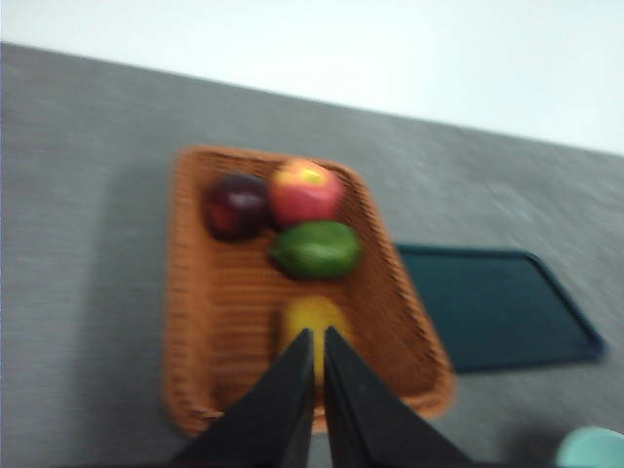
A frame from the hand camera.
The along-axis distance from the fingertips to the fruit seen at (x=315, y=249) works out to 9.9 inches.
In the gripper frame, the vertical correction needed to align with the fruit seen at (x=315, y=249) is 3.0 inches down.
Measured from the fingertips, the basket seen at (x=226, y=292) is 10.6 inches away.
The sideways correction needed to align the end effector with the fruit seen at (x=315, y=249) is 0.2 inches left.
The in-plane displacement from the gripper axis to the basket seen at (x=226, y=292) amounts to 3.2 inches left and 4.2 inches down.
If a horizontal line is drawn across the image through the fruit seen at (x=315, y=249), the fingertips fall below it.
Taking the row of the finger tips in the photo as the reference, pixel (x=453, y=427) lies below it.
